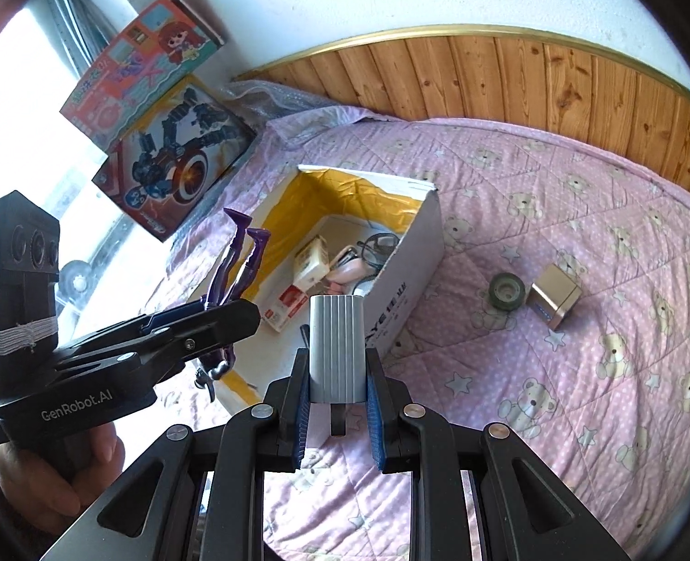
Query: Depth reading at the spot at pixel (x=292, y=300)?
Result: 401 millimetres
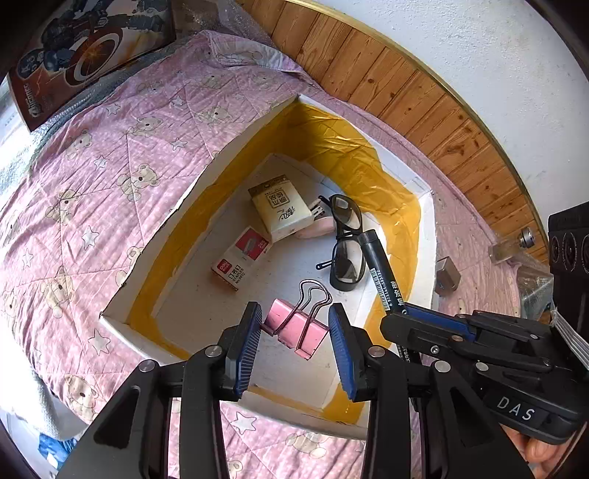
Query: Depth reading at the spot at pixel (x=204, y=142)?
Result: 302 millimetres
